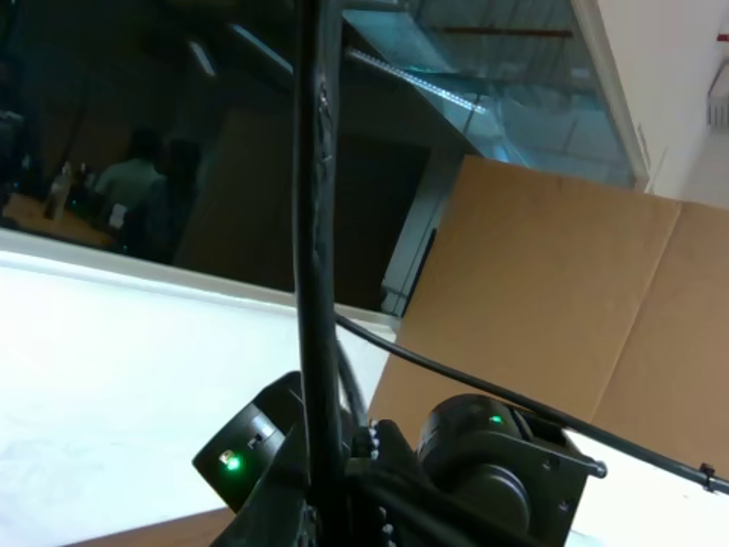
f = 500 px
Which has more distance from the camera: the spot at (501, 464) or the spot at (234, 368)?
[1] the spot at (234, 368) [2] the spot at (501, 464)

1

How far does the camera sit from the spot at (175, 228)?
[1] 65 centimeters [2] 38 centimeters [3] 110 centimeters [4] 23 centimeters

1

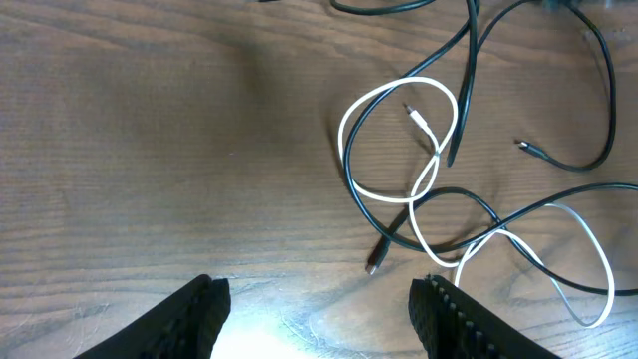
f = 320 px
Which has more distance from the camera: the spot at (107, 198) or the spot at (383, 276)?
[1] the spot at (107, 198) [2] the spot at (383, 276)

2

How far does the camera sit from the spot at (59, 110)?
[1] 72 centimeters [2] 22 centimeters [3] 40 centimeters [4] 12 centimeters

2

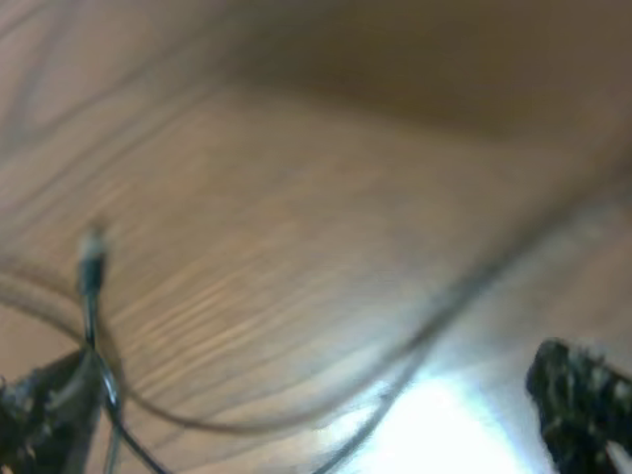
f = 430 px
Which has more distance from the camera: the spot at (569, 416) or the spot at (28, 30)?
[1] the spot at (569, 416) [2] the spot at (28, 30)

2

How far does the camera sit from the spot at (53, 374)?
[1] 5 centimeters [2] 11 centimeters [3] 15 centimeters [4] 8 centimeters

4

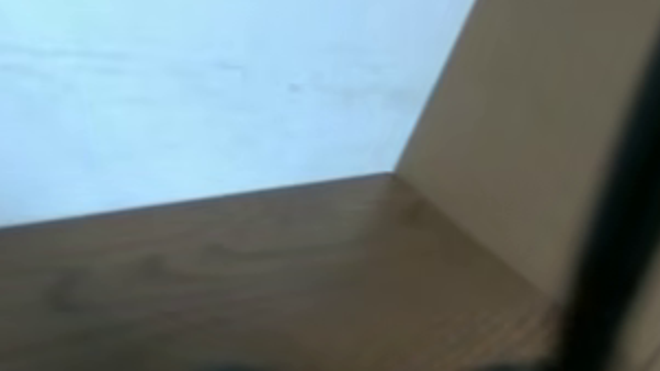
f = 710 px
Which has more distance from the camera: the spot at (323, 132) or the spot at (88, 196)?
[1] the spot at (88, 196) [2] the spot at (323, 132)

2

How far does the camera sit from the spot at (555, 306)?
[1] 51 centimeters [2] 89 centimeters

2

